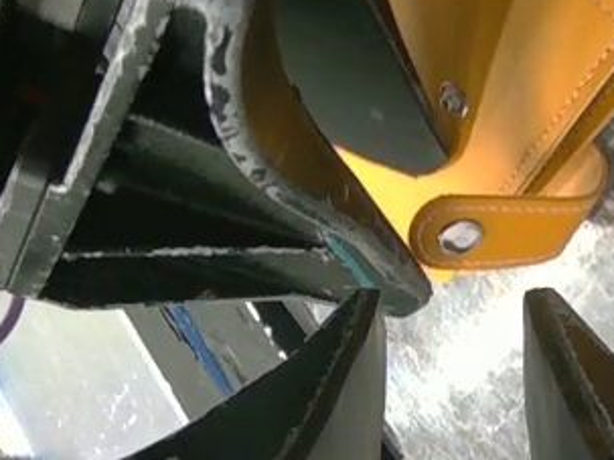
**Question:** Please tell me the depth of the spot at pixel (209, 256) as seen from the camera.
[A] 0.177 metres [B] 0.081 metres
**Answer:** [A] 0.177 metres

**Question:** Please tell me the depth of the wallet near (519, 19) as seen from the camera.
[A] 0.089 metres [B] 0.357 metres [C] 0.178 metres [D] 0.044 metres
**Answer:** [C] 0.178 metres

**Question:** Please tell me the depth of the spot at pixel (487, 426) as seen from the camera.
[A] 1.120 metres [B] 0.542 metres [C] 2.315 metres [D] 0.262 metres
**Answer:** [D] 0.262 metres

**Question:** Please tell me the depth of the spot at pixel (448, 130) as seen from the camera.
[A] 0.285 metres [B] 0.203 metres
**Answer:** [B] 0.203 metres

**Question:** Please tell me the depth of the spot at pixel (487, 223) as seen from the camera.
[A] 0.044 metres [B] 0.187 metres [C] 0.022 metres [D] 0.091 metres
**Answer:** [B] 0.187 metres

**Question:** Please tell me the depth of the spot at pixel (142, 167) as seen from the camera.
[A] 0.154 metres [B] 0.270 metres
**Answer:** [A] 0.154 metres

